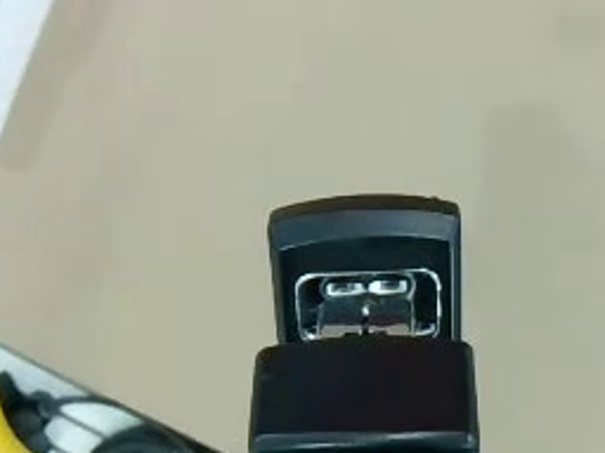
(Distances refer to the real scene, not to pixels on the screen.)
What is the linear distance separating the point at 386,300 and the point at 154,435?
49.6cm

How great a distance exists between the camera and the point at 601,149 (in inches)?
15.04

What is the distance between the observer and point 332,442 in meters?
0.093

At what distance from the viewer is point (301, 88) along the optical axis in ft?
1.287

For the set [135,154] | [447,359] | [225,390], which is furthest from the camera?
[225,390]

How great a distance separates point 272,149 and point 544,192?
0.421 ft

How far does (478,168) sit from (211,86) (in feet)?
0.425

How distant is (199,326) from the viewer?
43.0 cm

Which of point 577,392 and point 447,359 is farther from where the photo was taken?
point 577,392

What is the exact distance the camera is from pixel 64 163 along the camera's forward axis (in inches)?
16.36

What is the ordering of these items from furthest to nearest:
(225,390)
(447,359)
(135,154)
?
(225,390) > (135,154) > (447,359)

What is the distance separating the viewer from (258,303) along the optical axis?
42.4 cm

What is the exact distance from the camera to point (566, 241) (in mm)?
396

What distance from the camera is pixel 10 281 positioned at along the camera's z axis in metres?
0.437

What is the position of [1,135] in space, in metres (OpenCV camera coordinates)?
(-0.151, -0.047, 0.414)

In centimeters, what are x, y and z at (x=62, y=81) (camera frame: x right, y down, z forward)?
(-11.7, -7.2, 40.4)

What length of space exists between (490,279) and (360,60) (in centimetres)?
12.1

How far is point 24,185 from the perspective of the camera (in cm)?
42.1

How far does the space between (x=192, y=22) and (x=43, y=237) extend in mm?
133

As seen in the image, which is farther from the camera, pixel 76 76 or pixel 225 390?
pixel 225 390

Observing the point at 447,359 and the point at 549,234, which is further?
the point at 549,234

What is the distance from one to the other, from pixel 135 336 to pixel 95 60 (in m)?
0.141

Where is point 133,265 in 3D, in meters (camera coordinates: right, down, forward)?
(-0.085, 0.019, 0.425)
